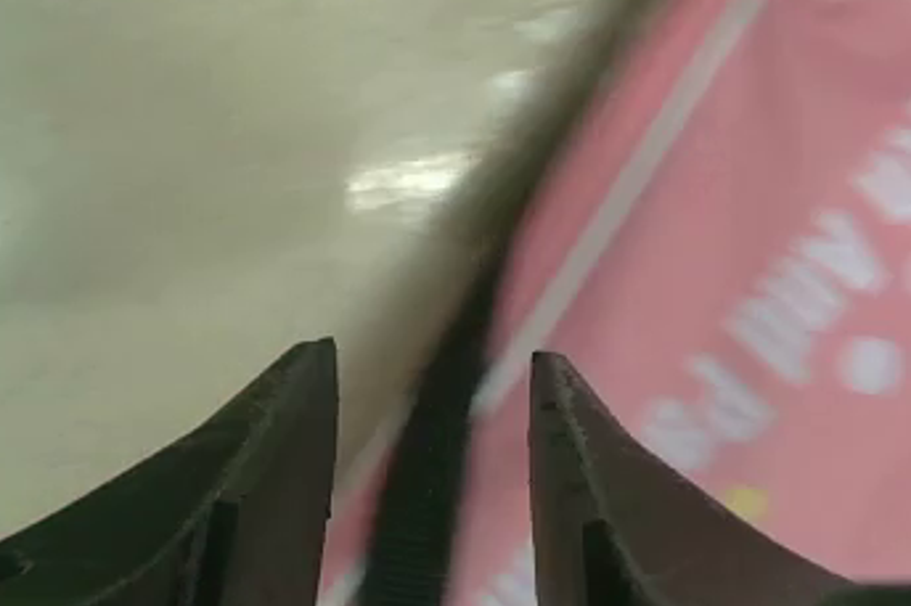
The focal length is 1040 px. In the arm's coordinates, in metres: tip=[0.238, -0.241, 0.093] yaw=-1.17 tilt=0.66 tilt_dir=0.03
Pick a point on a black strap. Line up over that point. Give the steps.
Black strap: pixel (409, 551)
Going straight down, the gripper lands at: (340, 224)
Offset right in the image: about 0.010 m
Offset up in the image: about -0.067 m
Image right, in the arm's axes = (cos(yaw), sin(yaw)) = (cos(-1.17), sin(-1.17)) = (0.390, -0.921)
Image up, in the arm's axes = (-sin(yaw), cos(yaw)) = (0.921, 0.390)
Move = offset right * image right + offset up * image up = 0.010 * (0.390, -0.921) + (-0.067) * (0.921, 0.390) = (-0.058, -0.035) m
New position = tip + move = (0.238, -0.241) + (-0.058, -0.035) = (0.180, -0.276) m
Length of the move = sqrt((-0.058)^2 + (-0.035)^2) = 0.068 m
Already lined up (within 0.02 m)? 0.068 >= 0.02, so no
